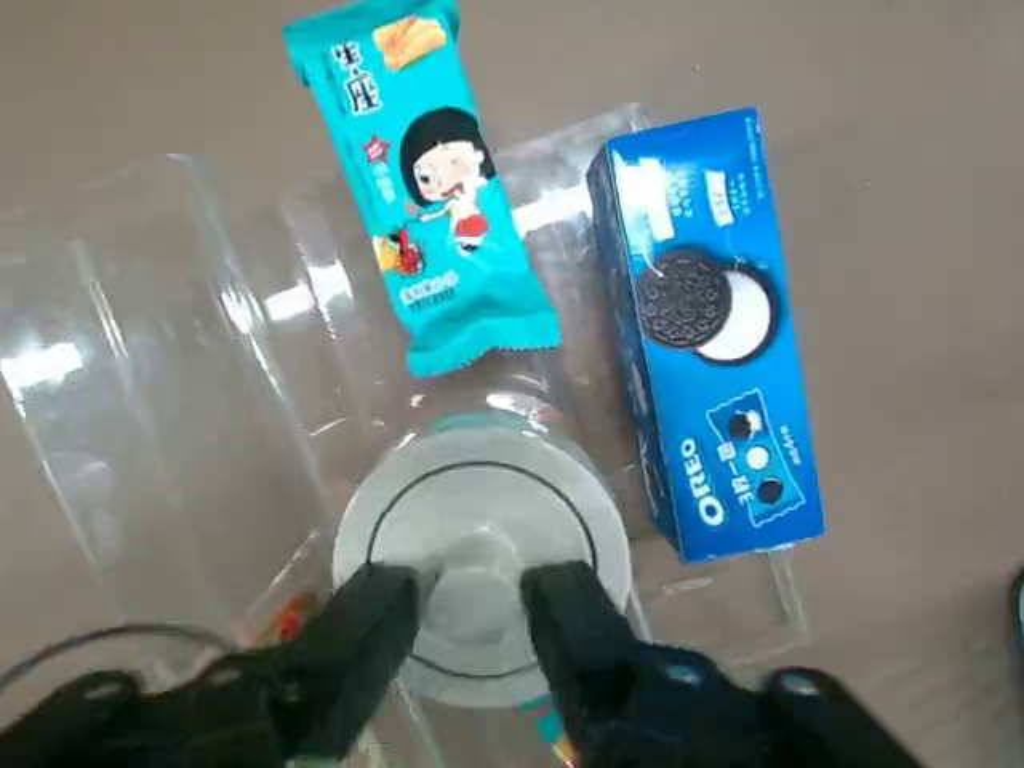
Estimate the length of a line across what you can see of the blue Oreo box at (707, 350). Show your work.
Actual span ≈ 17.2 cm
Endpoints: (668, 127), (743, 551)
Apparent span = √((743 − 668)² + (551 − 127)²) = 431 px
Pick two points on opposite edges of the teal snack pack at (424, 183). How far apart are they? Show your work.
Actual span ≈ 4.4 cm
Endpoints: (359, 205), (491, 162)
Apparent span = √((491 − 359)² + (205 − 162)²) = 139 px
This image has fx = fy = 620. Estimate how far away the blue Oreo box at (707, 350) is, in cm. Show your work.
Depth = focal length × actual span / apparent span = 620 × 17.2 / 431 = 24.7 cm
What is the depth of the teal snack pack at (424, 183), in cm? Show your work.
Depth = focal length × actual span / apparent span = 620 × 4.4 / 139 = 19.6 cm
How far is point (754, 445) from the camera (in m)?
0.25
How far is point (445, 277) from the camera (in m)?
0.20
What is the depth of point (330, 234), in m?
0.32
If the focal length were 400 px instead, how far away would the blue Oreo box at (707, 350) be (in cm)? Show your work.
Depth = focal length × actual span / apparent span = 400 × 17.2 / 431 = 16.0 cm
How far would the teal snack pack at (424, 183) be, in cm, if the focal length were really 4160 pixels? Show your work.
Depth = focal length × actual span / apparent span = 4160 × 4.4 / 139 = 131.7 cm
